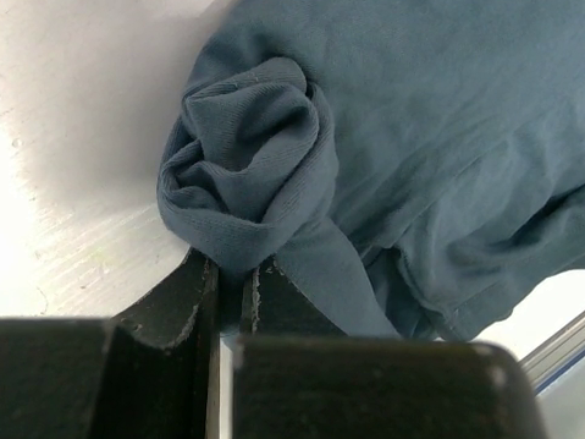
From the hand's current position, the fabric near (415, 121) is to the right.
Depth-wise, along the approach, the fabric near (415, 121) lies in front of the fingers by 1.8 in.
